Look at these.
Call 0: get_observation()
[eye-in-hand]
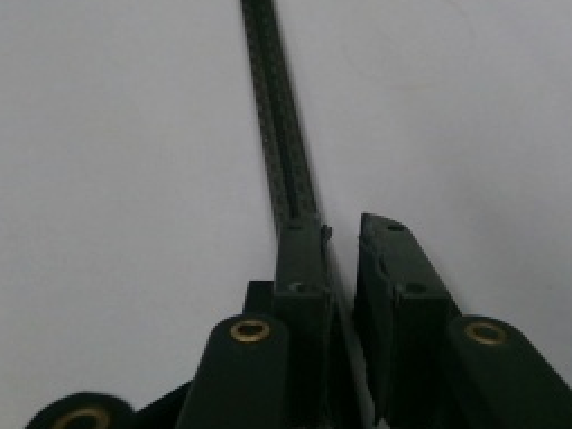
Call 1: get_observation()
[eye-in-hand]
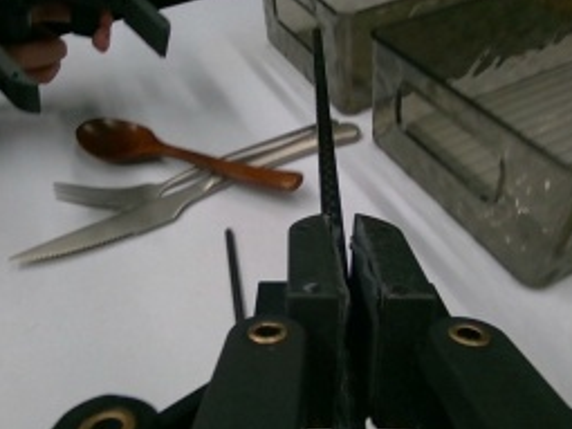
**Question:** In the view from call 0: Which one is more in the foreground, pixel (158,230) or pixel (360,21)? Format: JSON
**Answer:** {"result": "pixel (158,230)"}

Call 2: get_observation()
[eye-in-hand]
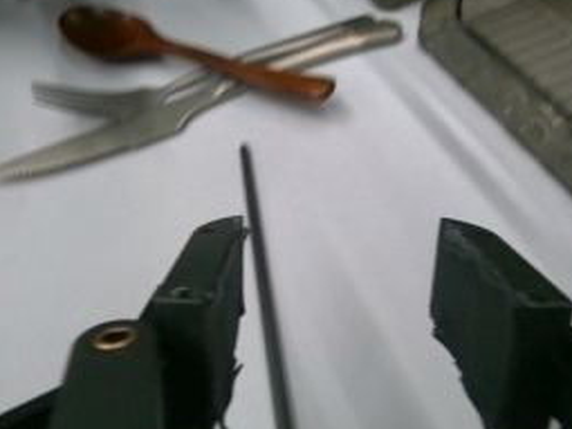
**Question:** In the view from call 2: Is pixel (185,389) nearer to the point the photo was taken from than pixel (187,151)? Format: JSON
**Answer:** {"result": true}

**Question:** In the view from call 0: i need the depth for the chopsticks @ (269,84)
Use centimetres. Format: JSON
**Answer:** {"result_cm": 14.2}

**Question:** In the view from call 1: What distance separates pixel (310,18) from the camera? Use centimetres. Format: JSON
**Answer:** {"result_cm": 34.5}

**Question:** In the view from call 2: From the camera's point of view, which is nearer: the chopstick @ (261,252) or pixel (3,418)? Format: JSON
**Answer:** {"result": "pixel (3,418)"}

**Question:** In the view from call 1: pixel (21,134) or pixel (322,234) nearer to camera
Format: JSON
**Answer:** {"result": "pixel (322,234)"}

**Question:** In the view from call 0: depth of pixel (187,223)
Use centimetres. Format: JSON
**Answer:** {"result_cm": 12.8}

